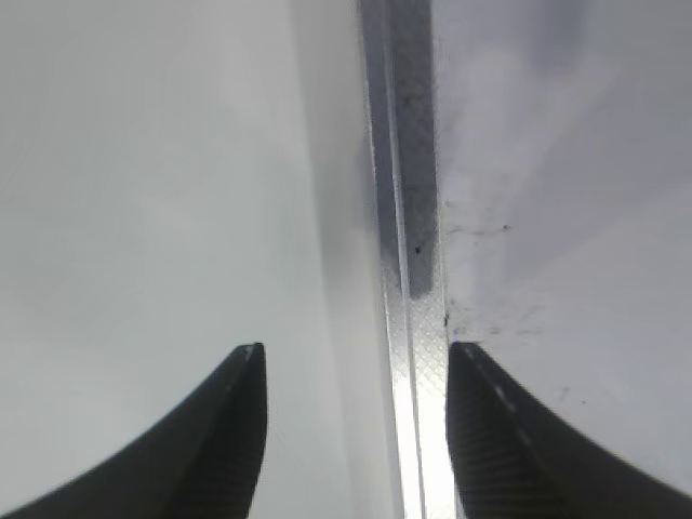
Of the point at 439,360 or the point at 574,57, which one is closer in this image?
the point at 574,57

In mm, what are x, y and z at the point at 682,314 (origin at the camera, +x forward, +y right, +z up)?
(149, 94, -20)

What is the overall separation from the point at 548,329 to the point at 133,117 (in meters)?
0.13

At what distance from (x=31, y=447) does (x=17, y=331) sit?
41 millimetres

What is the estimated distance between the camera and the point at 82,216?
0.485 feet

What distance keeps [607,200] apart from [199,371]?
0.12 metres

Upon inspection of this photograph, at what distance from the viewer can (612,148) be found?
13.6 cm

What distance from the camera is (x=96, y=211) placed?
0.484 ft

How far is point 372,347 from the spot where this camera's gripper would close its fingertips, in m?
0.04

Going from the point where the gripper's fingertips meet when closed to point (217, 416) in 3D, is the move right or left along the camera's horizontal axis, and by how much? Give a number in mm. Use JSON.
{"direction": "left", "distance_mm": 23}

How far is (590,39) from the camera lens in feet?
0.42

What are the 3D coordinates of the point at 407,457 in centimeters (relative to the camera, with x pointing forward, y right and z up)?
(16.6, 1.9, -6.7)

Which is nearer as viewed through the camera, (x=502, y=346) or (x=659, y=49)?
(x=659, y=49)

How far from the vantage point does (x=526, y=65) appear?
0.13 meters

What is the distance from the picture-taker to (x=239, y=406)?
96mm

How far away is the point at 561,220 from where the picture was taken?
14.1 centimetres

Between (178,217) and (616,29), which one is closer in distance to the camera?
(616,29)

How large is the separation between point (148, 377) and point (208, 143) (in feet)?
0.25

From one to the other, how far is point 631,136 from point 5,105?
16.0cm

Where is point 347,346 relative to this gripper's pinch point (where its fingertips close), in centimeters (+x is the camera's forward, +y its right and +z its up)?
(3.7, -0.2, 0.1)

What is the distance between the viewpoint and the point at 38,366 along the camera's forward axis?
0.16 meters

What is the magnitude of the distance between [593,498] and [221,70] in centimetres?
11.9

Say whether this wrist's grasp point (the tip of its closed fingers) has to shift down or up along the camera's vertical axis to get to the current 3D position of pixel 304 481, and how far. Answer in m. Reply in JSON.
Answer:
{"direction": "down", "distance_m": 0.046}

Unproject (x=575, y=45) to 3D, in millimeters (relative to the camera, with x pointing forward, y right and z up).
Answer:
(128, 55, 47)

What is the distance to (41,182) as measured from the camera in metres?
0.14
